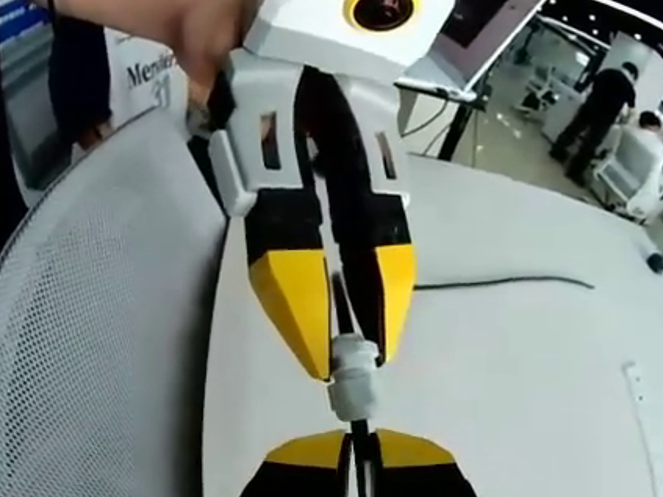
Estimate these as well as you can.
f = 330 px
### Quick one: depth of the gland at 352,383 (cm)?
Approx. 10.8 cm.

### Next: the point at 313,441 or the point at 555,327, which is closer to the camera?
The point at 313,441.

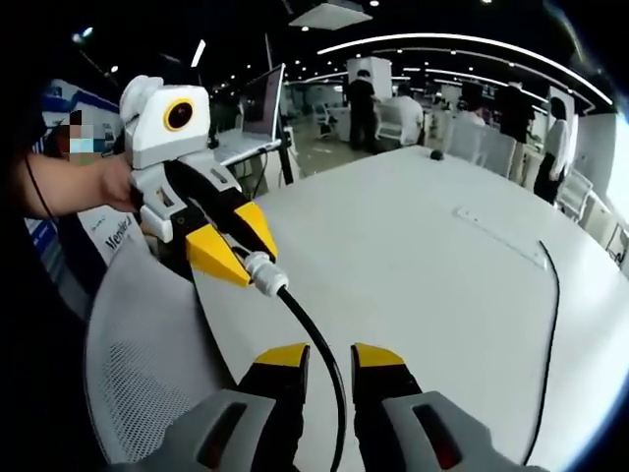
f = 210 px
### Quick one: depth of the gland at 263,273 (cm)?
Approx. 11.4 cm.

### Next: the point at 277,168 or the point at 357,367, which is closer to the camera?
The point at 357,367.

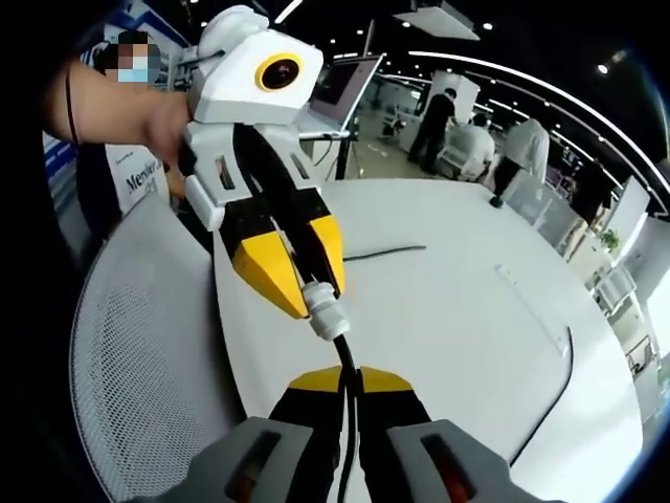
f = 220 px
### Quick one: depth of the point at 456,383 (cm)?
Approx. 24.4 cm.

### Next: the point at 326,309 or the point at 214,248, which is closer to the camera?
The point at 326,309.

